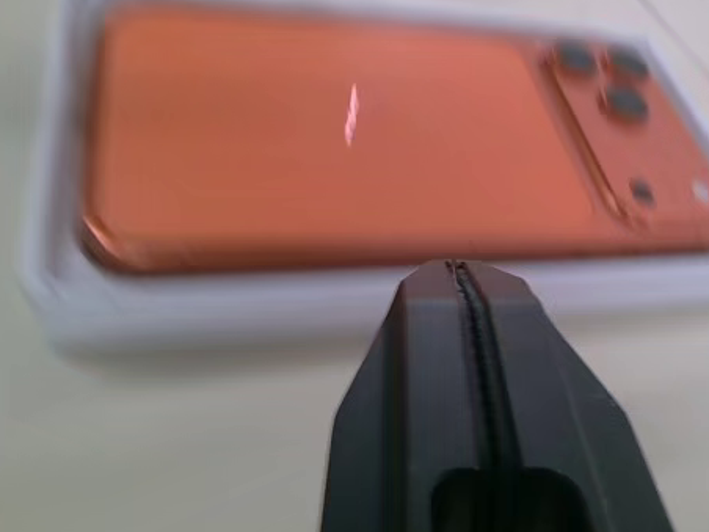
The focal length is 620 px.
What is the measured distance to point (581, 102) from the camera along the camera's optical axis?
193 millimetres

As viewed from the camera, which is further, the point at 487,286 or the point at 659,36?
the point at 659,36

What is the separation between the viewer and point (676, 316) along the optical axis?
0.170 m

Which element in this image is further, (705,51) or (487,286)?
(705,51)

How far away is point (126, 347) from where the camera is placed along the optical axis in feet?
0.432

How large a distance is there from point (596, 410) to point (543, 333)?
0.011 metres

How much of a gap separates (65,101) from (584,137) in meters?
0.146

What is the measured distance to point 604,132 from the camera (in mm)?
187

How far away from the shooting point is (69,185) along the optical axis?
0.142m

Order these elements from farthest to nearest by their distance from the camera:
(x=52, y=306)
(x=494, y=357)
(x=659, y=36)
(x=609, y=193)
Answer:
(x=659, y=36) → (x=609, y=193) → (x=52, y=306) → (x=494, y=357)

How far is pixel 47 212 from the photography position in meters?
0.140

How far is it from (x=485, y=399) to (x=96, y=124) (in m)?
0.119

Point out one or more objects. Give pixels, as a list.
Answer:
- phone (344, 145)

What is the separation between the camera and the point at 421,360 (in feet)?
0.223

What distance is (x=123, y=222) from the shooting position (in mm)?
132

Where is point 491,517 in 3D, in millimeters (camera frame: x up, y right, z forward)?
(-25, 14, 62)

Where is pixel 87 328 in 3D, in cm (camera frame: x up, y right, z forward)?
(-1.3, -5.5, 13.2)

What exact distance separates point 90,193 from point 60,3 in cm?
8.3
